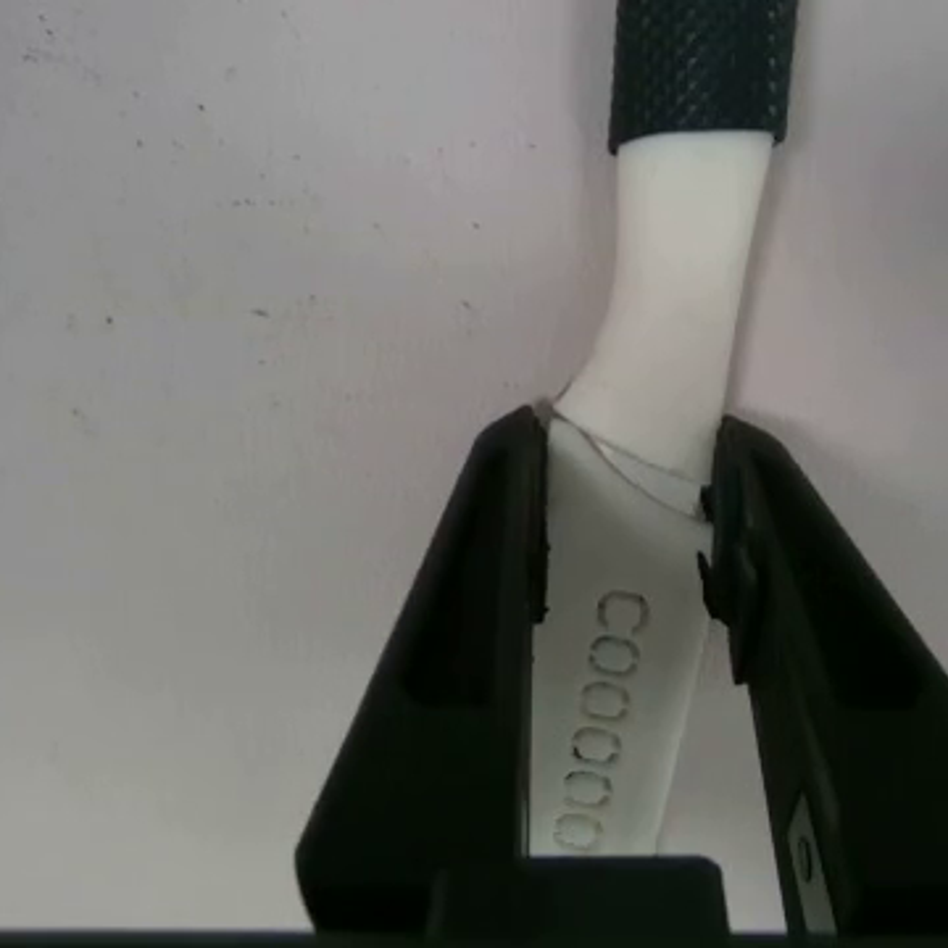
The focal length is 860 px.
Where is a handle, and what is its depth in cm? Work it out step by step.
Position in the image: (699, 48)
Edges: (614, 76), (788, 76)
Size in pixels = 788 − 614 = 174 px
Actual size ≈ 2.2 cm
Depth = focal length × actual size ÷ size in pixels = 860 × 2.2 ÷ 174 = 10.9 cm
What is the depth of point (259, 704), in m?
0.133
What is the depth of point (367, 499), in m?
0.122
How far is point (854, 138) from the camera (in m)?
0.112
